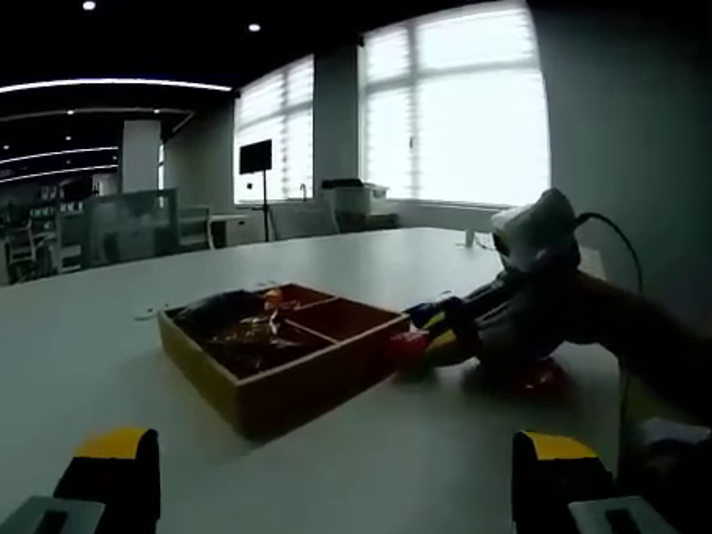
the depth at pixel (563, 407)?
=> 23.3 cm
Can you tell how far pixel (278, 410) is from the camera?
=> 22.5 cm
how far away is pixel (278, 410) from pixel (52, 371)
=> 28.1 cm
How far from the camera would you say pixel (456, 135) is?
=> 241.0 cm
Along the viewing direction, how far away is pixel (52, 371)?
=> 23.6 cm
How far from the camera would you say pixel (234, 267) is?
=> 79.7 cm
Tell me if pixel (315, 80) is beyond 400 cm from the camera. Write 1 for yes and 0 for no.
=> 0
